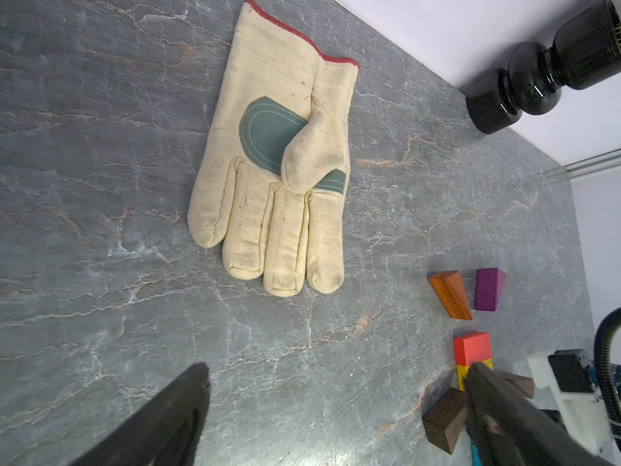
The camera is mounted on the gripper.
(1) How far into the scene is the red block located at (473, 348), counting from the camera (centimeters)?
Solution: 32.0 cm
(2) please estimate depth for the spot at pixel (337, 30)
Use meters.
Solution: 0.318 m
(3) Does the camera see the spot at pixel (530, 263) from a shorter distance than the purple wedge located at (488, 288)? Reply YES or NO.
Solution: NO
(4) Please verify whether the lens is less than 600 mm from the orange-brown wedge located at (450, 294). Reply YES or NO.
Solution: YES
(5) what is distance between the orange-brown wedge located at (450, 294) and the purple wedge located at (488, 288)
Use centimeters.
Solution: 8.6 cm
